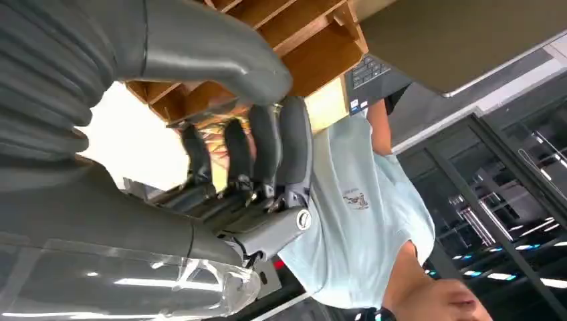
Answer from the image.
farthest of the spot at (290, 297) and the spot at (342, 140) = spot at (290, 297)
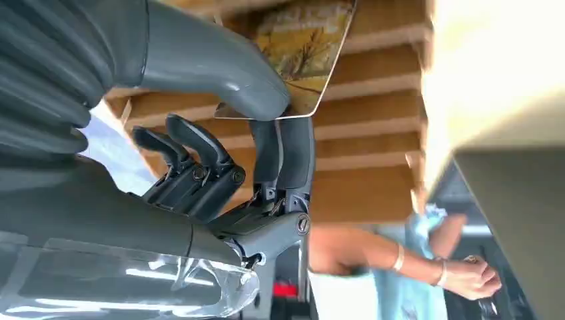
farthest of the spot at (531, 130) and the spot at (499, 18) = spot at (531, 130)
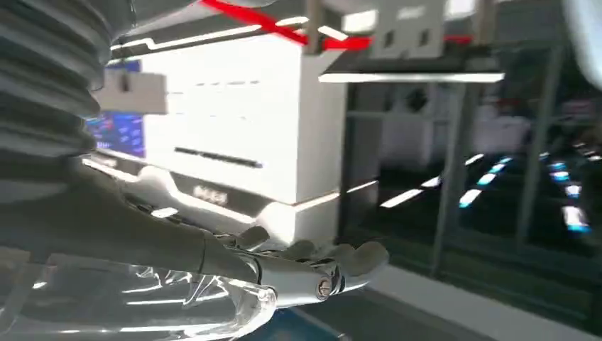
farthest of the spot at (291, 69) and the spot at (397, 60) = spot at (291, 69)
